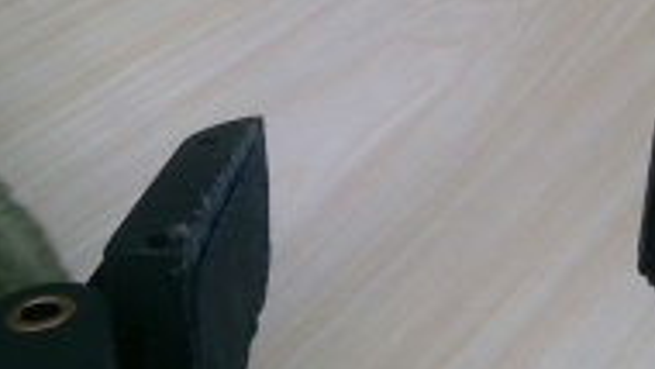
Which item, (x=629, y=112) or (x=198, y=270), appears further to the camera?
(x=629, y=112)

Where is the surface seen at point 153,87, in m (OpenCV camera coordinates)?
(-0.068, -0.038, 0.299)

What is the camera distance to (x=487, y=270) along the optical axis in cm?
27.9

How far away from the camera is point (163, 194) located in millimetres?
83

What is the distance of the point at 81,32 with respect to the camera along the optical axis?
30.6 cm

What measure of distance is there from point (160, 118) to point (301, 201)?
0.06 m

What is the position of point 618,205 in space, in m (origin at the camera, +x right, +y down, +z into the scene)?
(0.120, 0.009, 0.299)

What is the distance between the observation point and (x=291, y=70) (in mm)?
310

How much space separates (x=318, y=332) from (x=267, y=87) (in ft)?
0.33

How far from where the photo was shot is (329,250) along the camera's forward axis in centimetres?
27.5

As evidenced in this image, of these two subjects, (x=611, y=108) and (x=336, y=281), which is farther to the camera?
(x=611, y=108)

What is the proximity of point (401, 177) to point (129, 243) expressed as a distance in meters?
0.23

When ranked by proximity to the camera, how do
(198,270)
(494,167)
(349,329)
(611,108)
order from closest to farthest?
(198,270)
(349,329)
(494,167)
(611,108)

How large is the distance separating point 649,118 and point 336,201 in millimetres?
149

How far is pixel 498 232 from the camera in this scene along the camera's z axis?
28.7 cm

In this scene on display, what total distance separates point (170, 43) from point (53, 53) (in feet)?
0.15

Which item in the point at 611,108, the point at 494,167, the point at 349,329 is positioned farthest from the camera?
the point at 611,108

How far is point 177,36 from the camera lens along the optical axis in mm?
311

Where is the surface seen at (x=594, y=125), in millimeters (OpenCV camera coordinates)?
(116, -25, 316)

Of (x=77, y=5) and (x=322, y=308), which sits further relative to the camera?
(x=77, y=5)

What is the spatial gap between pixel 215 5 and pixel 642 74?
0.20 metres

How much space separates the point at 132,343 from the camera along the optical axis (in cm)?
7.5

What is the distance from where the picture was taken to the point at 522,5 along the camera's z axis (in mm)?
343
